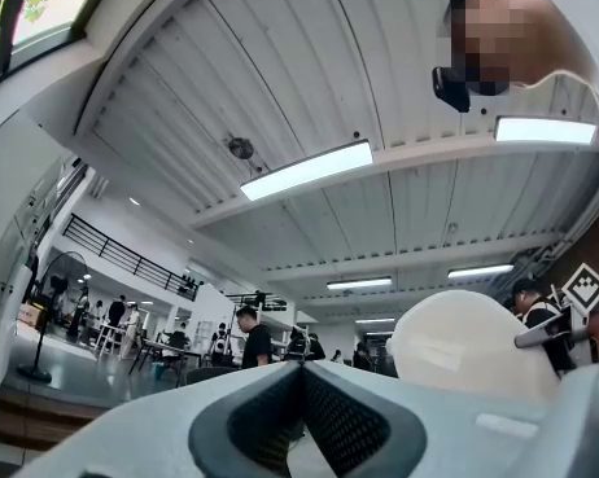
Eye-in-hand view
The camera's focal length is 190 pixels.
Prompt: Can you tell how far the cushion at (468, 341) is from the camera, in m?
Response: about 0.270 m

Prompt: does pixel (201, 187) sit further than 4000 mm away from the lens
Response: no

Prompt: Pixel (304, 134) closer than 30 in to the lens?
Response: no

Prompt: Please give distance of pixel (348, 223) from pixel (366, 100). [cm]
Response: about 150.2 cm

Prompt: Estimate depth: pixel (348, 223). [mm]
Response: about 2559 mm

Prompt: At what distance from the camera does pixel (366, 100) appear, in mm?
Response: about 1349 mm

